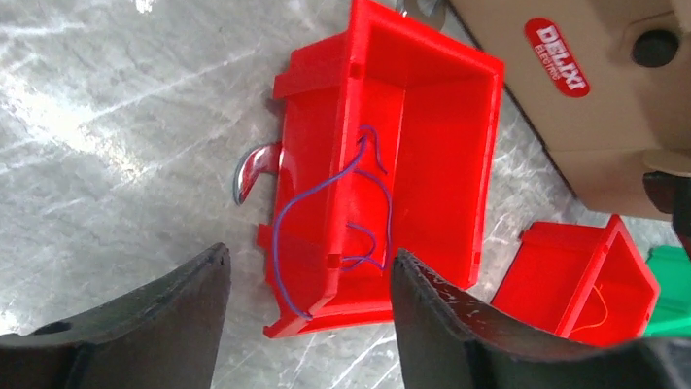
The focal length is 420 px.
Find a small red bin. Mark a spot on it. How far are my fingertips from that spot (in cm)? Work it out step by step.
Where the fingertips would meet: pixel (310, 253), depth ≈ 14.9 cm
Small red bin: pixel (575, 260), depth ≈ 35.6 cm
Ahead = object depth − fingertip depth = 35.6 − 14.9 = 20.7 cm
Right of the fingertips ≈ 21.8 cm
Down from the fingertips ≈ 3.0 cm
Total distance = √(ahead² + right² + down²) = √(20.7² + 21.8² + 3.0²) = 30.2 cm
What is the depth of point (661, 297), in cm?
48.7
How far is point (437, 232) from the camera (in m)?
0.282
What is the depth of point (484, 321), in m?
0.083
